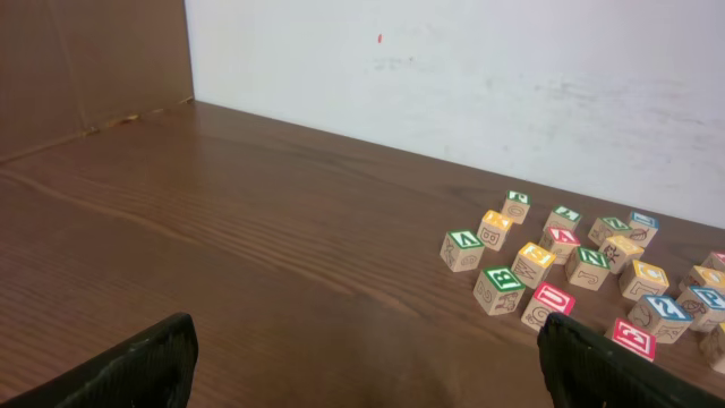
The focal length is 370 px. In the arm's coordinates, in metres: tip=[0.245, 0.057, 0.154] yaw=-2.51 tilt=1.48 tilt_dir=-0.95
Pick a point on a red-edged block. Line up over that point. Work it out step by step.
Red-edged block: pixel (625, 333)
Spot straight below the gripper: below the image
Offset right in the image: about 0.231 m
Offset up in the image: about 0.135 m
Image right, in the arm's axes = (cos(yaw), sin(yaw)) = (cos(-2.51), sin(-2.51)) = (-0.807, -0.590)
Image up, in the arm's axes = (-sin(yaw), cos(yaw)) = (0.590, -0.807)
Move = offset right * image right + offset up * image up = 0.231 * (-0.807, -0.590) + 0.135 * (0.590, -0.807) = (-0.107, -0.245) m
Target = tip + move = (0.245, 0.057) + (-0.107, -0.245) = (0.138, -0.188) m
Distance to move = sqrt((-0.107)^2 + (-0.245)^2) = 0.267 m
Lined up before moving (within 0.02 m)? 0.267 >= 0.02, so no
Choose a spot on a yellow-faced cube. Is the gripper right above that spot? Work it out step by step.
Yellow-faced cube: pixel (496, 222)
Spot straight below the gripper: below the image
Offset right in the image: about 0.166 m
Offset up in the image: about 0.278 m
Image right, in the arm's axes = (cos(yaw), sin(yaw)) = (cos(-2.51), sin(-2.51)) = (-0.807, -0.590)
Image up, in the arm's axes = (-sin(yaw), cos(yaw)) = (0.590, -0.807)
Move = offset right * image right + offset up * image up = 0.166 * (-0.807, -0.590) + 0.278 * (0.590, -0.807) = (0.030, -0.322) m
Target = tip + move = (0.245, 0.057) + (0.030, -0.322) = (0.275, -0.265) m
Distance to move = sqrt(0.030^2 + (-0.322)^2) = 0.323 m
Lined up (within 0.02 m)? 0.323 >= 0.02, so no
